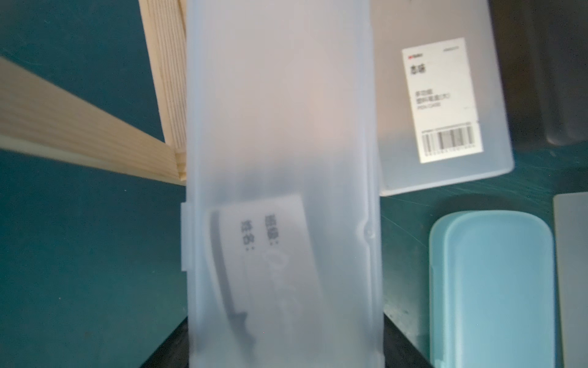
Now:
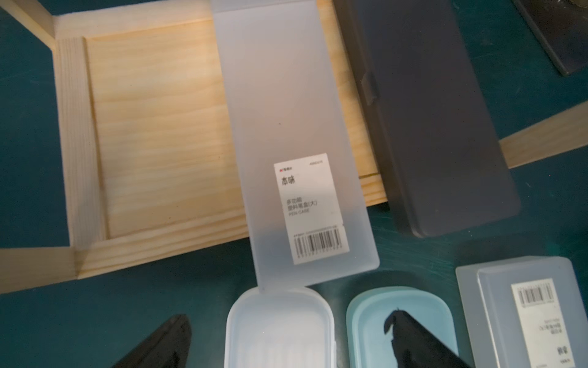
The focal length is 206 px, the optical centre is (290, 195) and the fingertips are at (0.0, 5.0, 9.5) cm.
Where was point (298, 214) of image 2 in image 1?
[428, 109]
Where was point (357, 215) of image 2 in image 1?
[494, 112]
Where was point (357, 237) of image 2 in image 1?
[491, 136]
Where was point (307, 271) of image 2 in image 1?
[434, 171]
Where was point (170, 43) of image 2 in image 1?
out of view
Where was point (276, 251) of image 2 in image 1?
[401, 149]
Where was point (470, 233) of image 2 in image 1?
[577, 159]
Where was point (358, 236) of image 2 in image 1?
[492, 136]
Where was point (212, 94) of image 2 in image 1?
out of view
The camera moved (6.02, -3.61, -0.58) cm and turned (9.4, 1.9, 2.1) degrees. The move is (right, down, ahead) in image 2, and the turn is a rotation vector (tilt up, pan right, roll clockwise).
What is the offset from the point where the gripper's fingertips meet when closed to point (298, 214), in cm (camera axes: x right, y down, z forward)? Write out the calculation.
In image 1: (428, 109)
Lens distortion: small
Without the rotation = (428, 109) rotated by (-9.4, -1.9, -2.1) degrees = (409, 143)
Parallax in x = 409 - 298 = 111 px
Pixels from centre = 409 - 290 = 119 px
Depth = (focal length * move right - pixels from centre * move ahead) / parallax = (206 * 6.02 - 119 * (-0.58)) / 111 = (1240.12 - (-69.02)) / 111 = 1309.14 / 111 = 11.8 cm
Right of the camera = (x - centre x) * depth / focal length = (298 - 290) * 11.8 / 206 = 0.5 cm
Down from the camera = (y - centre y) * depth / focal length = (214 - 195) * 11.8 / 206 = 1.1 cm
From the fingertips = (right, down, depth) - fingertips = (0.5, 1.1, 11.8) - (0.0, 5.0, 9.5) = (0.5, -3.9, 2.3) cm
Between the fingers? no
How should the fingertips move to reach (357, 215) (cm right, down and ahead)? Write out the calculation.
In image 1: (494, 112)
Lens distortion: small
Without the rotation = (494, 112) rotated by (-9.4, -1.9, -2.1) degrees = (469, 144)
Parallax in x = 469 - 357 = 112 px
Pixels from centre = 469 - 290 = 179 px
Depth = (focal length * move right - pixels from centre * move ahead) / parallax = (206 * 6.02 - 179 * (-0.58)) / 112 = (1240.12 - (-103.82)) / 112 = 1343.94 / 112 = 12.0 cm
Right of the camera = (x - centre x) * depth / focal length = (357 - 290) * 12.0 / 206 = 3.9 cm
Down from the camera = (y - centre y) * depth / focal length = (215 - 195) * 12.0 / 206 = 1.2 cm
From the fingertips = (right, down, depth) - fingertips = (3.9, 1.2, 12.0) - (0.0, 5.0, 9.5) = (3.9, -3.8, 2.5) cm
Between the fingers? no
